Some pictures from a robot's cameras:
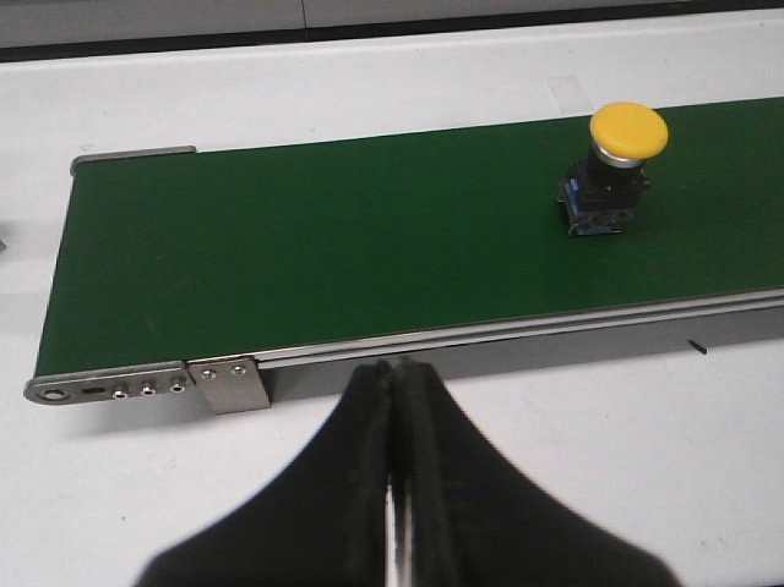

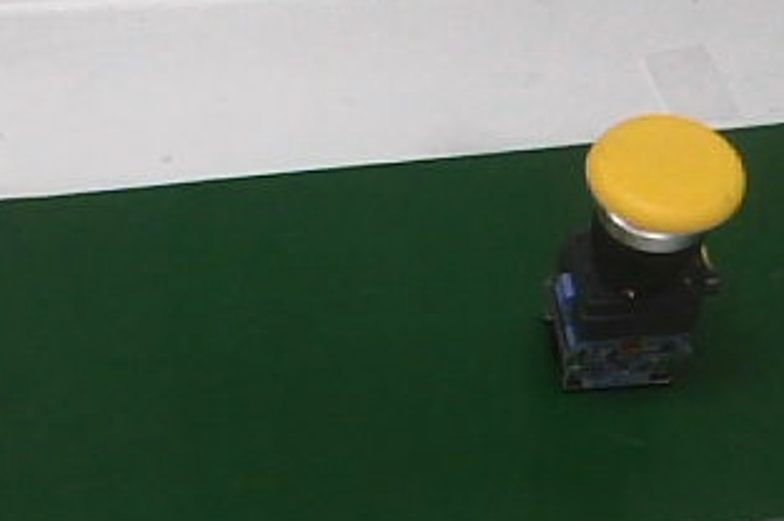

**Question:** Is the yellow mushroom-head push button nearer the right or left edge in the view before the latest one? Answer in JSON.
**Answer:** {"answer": "right"}

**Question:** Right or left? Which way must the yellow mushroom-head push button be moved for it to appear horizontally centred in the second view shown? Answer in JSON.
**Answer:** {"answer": "left"}

